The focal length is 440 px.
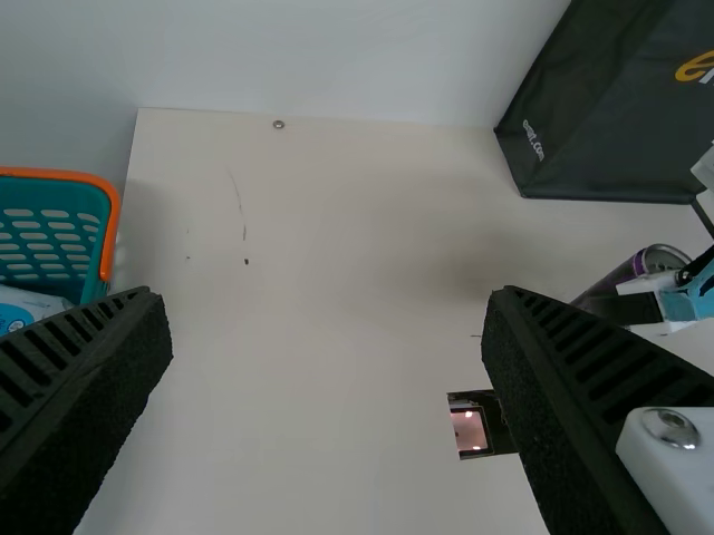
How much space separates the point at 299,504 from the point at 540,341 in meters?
0.324

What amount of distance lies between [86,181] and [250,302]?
7.53 inches

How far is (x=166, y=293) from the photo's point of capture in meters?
0.415

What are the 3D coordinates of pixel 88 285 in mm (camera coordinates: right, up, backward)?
(-214, -20, -345)

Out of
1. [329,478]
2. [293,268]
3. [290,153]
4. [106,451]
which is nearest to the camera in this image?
[106,451]

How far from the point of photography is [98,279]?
352mm

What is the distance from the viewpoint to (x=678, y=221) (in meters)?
0.608

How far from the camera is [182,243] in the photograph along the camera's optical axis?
445 mm

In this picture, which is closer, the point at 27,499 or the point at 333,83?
the point at 27,499

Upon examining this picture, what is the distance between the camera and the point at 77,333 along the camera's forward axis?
9.1 cm

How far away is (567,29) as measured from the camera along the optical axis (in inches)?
19.11

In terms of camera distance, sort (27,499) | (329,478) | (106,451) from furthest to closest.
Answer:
(329,478)
(106,451)
(27,499)

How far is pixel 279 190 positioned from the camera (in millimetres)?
502

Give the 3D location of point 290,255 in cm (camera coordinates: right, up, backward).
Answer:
(-7.0, 0.5, -46.1)

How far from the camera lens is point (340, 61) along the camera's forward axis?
51.2cm

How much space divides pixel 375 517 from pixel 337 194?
33.3 cm

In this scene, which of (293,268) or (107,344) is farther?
(293,268)

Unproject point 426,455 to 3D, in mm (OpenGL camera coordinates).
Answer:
(62, -173, -384)

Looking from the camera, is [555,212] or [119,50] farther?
[555,212]

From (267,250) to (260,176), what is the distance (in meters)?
0.101

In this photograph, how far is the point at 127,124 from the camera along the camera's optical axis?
54.6cm

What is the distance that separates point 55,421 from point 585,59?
1.803ft

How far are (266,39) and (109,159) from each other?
28.5 cm
